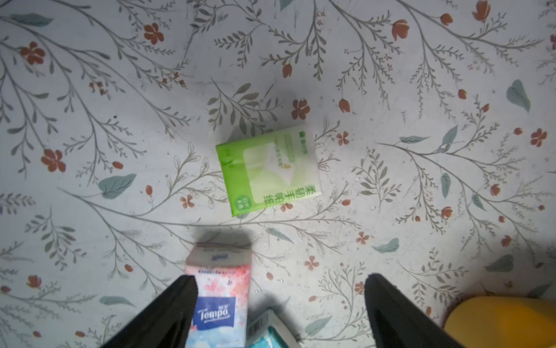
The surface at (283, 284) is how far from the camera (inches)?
7.5 inches.

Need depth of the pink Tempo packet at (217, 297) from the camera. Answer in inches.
6.1 inches.

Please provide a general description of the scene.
The view looks down on a pale surface decorated with a pattern of leaves, stems and small reddish flowers. A green packet lies near the centre, a pink and white packet and a partly visible teal item are at the bottom left, and part of a rounded yellow object appears at the bottom right. Two dark gripper fingers extend into view from the bottom edge.

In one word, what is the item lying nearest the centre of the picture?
Packet

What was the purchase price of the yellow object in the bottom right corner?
The photo cannot show its price.

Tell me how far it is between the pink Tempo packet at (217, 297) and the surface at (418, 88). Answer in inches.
9.4 inches.

